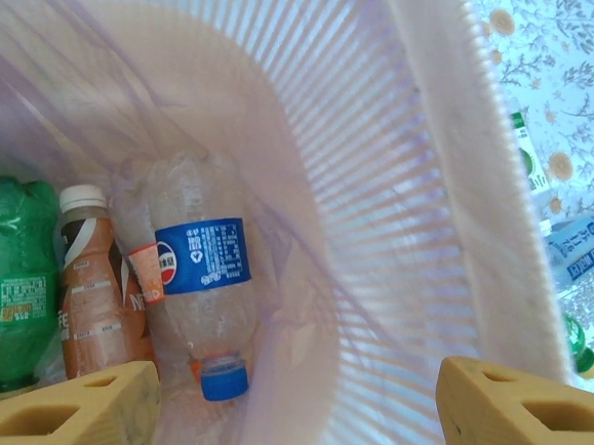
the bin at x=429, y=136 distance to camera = 0.112 m.
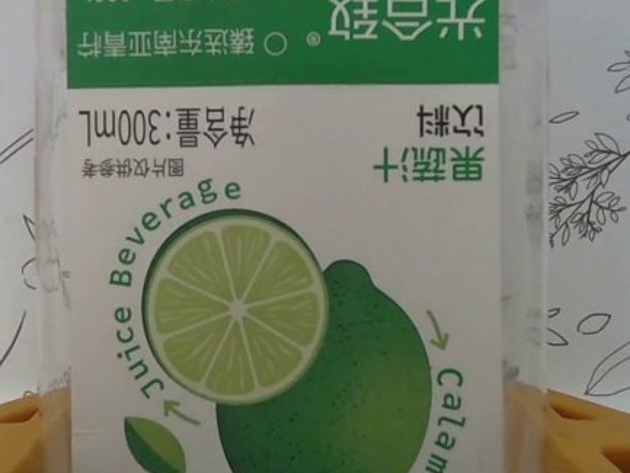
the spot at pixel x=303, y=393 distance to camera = 0.072 m.
